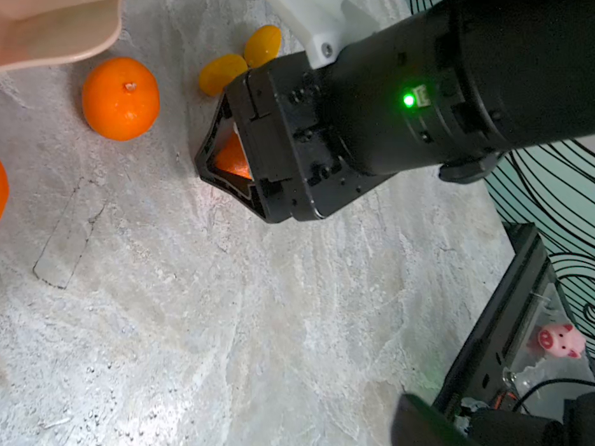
Prompt: Where along the depth axis is point [182, 156], counting from the camera?
A. 46.7 cm
B. 14.2 cm
C. 25.7 cm
Response: C. 25.7 cm

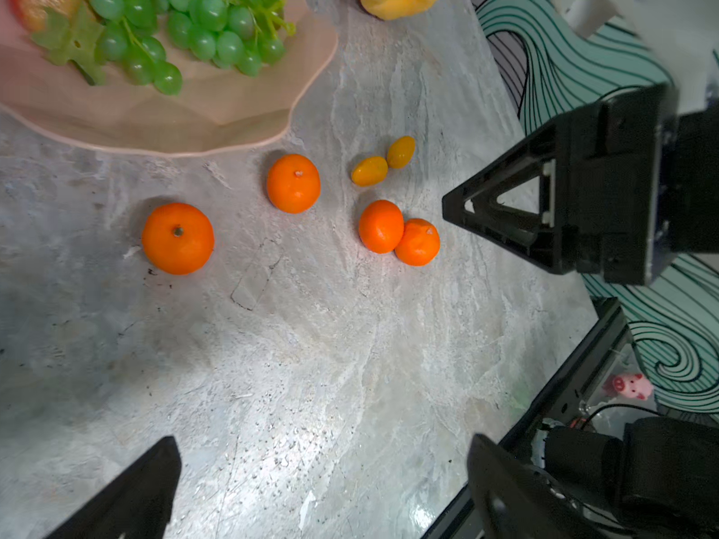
Prompt: Where along the depth axis is point [228, 384], counting from the camera?
A. 65.3 cm
B. 35.8 cm
C. 19.6 cm
Response: C. 19.6 cm

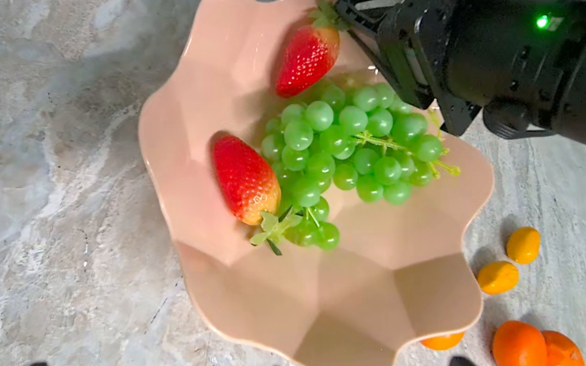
Prompt: Where along the depth axis is point [213, 28], counting from the camera?
A. 11.5 cm
B. 25.0 cm
Response: B. 25.0 cm

